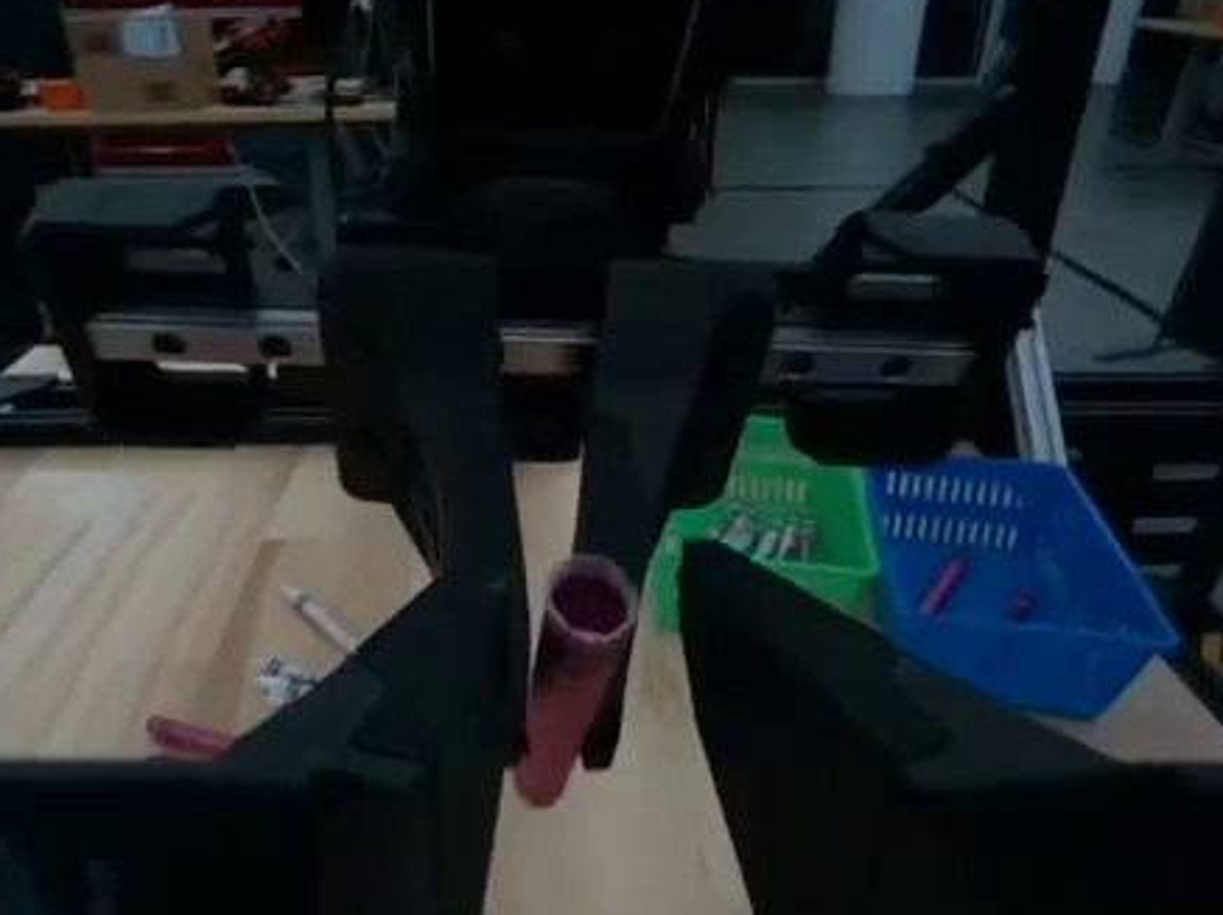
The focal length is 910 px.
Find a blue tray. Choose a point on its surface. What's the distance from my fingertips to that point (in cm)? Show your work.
Where the fingertips would meet: pixel (616, 586), depth ≈ 11.0 cm
Blue tray: pixel (1020, 630), depth ≈ 38.0 cm
Forward = object depth - fingertip depth = 38.0 - 11.0 = 27.0 cm
Right of the fingertips ≈ 19.6 cm
Down from the fingertips ≈ 6.7 cm
Straight-line distance = √(forward² + right² + down²) = √(27.0² + 19.6² + 6.7²) = 34.0 cm
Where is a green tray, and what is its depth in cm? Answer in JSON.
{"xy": [785, 488], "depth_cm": 55.6}
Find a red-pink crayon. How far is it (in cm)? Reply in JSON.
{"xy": [591, 605], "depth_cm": 10.6}
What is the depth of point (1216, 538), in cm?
66.0
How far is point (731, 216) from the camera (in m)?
3.675
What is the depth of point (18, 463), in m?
0.626
